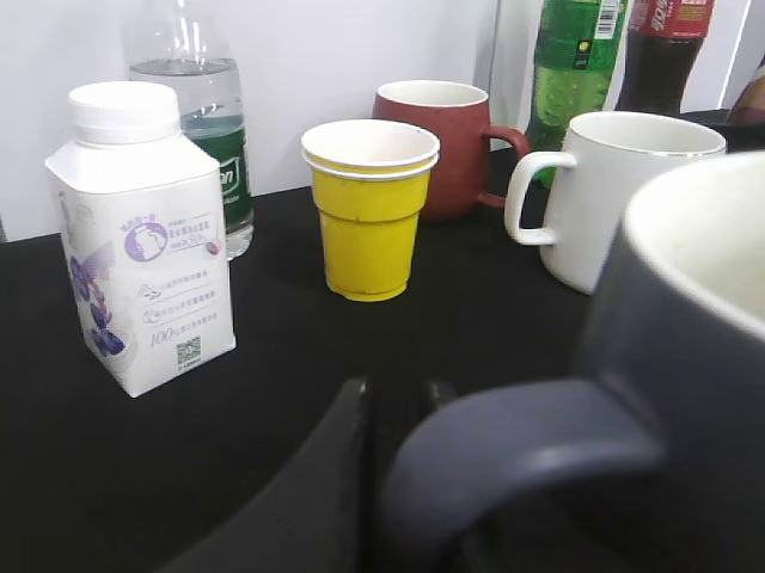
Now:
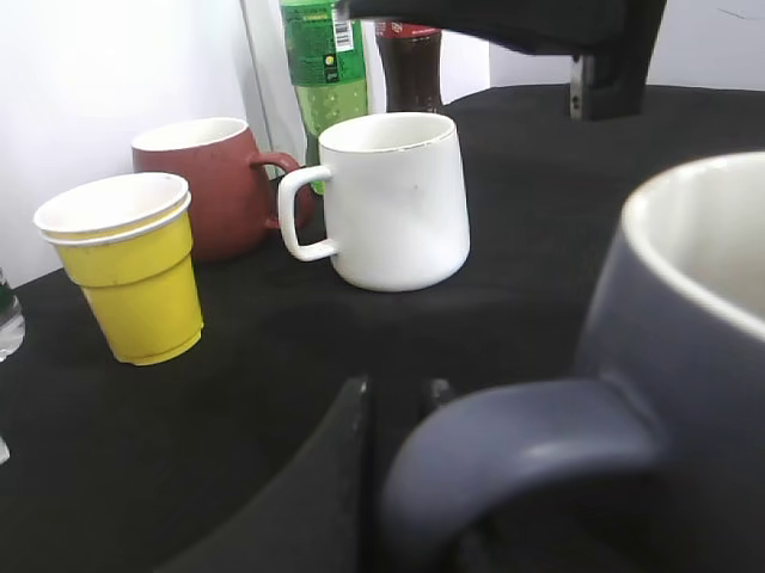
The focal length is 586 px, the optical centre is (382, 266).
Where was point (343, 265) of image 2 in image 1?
[554, 257]
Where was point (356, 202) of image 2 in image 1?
[595, 198]
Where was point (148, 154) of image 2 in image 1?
[393, 104]
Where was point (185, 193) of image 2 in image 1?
[436, 151]
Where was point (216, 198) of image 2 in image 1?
[442, 161]
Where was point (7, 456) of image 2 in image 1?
[233, 346]
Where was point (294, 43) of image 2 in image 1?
[551, 22]
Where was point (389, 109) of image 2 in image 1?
[619, 107]
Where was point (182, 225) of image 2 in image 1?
[424, 179]
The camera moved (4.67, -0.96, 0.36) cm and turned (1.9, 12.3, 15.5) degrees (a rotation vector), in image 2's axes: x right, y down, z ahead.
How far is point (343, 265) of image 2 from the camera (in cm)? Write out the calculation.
In image 1: (554, 257)
Lens distortion: small
With the camera's turn undone = (554, 257) rotated by (-1.9, -12.3, -15.5) degrees = (419, 249)
Parallax in x = 419 - 343 = 76 px
Pixels from centre = 419 - 382 = 37 px
Depth = (focal length × move right - pixels from centre × move ahead) / parallax = (586 × 4.67 - 37 × 0.36) / 76 = (2736.62 - 13.32) / 76 = 2723.3 / 76 = 35.8 cm
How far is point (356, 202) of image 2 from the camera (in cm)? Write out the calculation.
In image 1: (595, 198)
Lens distortion: small
With the camera's turn undone = (595, 198) rotated by (-1.9, -12.3, -15.5) degrees = (440, 185)
Parallax in x = 440 - 356 = 84 px
Pixels from centre = 440 - 382 = 58 px
Depth = (focal length × move right - pixels from centre × move ahead) / parallax = (586 × 4.67 - 58 × 0.36) / 84 = (2736.62 - 20.88) / 84 = 2715.74 / 84 = 32.3 cm
